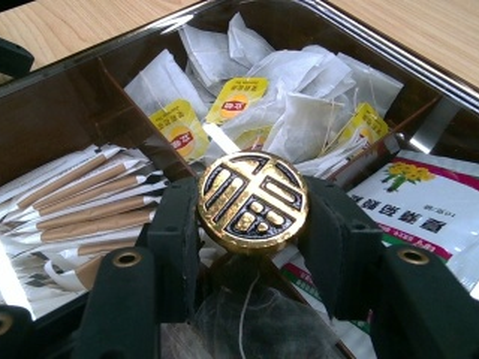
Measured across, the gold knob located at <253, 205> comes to 2.8 cm.
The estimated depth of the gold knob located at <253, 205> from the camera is 8.4 cm.
